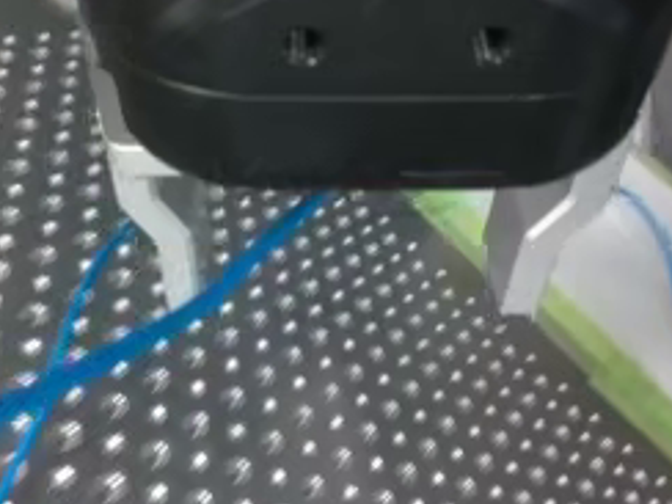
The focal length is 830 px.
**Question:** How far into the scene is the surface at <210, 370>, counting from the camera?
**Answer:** about 290 mm

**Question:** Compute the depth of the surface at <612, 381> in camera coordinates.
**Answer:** about 447 mm

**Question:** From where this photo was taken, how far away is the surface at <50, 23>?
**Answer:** about 393 mm

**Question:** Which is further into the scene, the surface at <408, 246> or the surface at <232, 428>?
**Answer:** the surface at <408, 246>

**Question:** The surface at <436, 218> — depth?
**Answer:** about 470 mm

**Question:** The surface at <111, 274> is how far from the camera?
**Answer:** about 296 mm

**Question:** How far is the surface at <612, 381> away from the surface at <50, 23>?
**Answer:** about 335 mm

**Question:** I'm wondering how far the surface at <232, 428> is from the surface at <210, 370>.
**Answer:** about 23 mm

